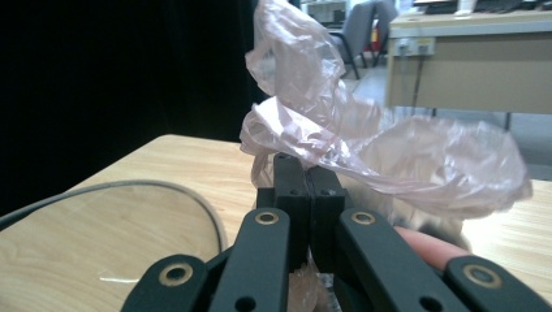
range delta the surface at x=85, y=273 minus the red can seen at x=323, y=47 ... not in frame
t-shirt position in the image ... not visible
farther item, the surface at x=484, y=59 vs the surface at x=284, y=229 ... the surface at x=484, y=59
